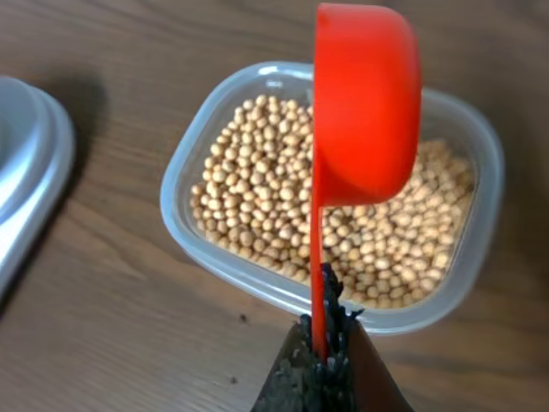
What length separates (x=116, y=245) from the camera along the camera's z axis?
0.31 m

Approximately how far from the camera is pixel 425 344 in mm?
227

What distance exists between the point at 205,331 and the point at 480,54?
0.26 meters

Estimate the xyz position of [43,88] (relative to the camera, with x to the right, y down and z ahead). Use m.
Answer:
(-0.209, -0.108, 0.405)

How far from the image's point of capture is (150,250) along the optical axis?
0.30 m

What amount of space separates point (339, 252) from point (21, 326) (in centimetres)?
24.0

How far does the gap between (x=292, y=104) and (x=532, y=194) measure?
0.497 ft

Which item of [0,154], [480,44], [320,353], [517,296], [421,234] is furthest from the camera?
[0,154]

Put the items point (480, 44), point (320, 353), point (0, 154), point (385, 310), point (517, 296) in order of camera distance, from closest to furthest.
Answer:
point (320, 353) → point (385, 310) → point (517, 296) → point (480, 44) → point (0, 154)

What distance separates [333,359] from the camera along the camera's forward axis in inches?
3.08

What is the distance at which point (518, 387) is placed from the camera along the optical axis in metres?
0.20

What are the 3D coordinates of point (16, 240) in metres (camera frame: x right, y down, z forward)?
(-0.182, 0.025, 0.317)

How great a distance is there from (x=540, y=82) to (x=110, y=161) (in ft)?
1.04

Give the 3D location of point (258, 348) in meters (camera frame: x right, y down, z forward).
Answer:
(-0.009, 0.085, 0.254)

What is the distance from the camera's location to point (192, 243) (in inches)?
8.33

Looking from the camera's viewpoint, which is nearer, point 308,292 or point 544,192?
point 308,292

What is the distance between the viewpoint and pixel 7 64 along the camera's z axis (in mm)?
435

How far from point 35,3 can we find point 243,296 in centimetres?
40.0

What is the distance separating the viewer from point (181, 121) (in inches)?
13.31

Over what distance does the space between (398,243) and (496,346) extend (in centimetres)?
8.1

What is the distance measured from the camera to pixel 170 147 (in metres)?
0.33

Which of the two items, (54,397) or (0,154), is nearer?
(54,397)

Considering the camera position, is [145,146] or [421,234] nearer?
[421,234]
